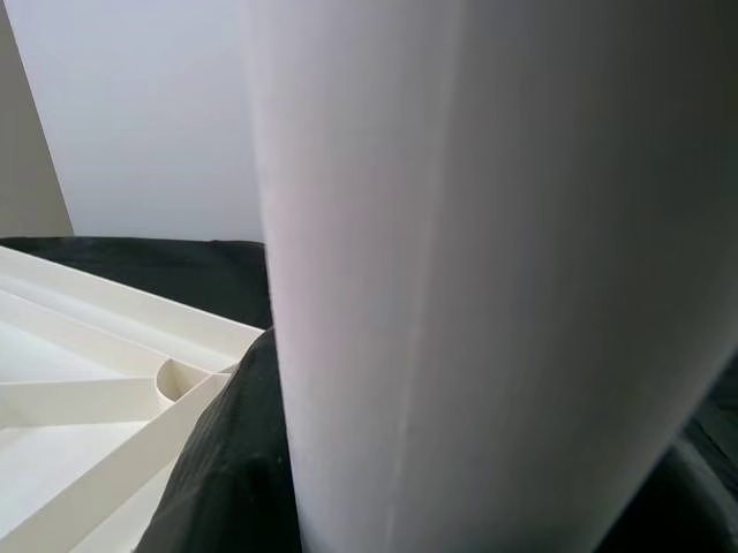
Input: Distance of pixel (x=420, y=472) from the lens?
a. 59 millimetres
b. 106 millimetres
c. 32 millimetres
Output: a
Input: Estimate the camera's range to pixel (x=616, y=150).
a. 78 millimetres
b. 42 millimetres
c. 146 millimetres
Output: b
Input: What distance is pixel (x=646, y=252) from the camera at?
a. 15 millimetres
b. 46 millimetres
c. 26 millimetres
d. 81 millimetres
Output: b
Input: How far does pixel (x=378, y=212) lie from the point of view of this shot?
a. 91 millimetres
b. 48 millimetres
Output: b
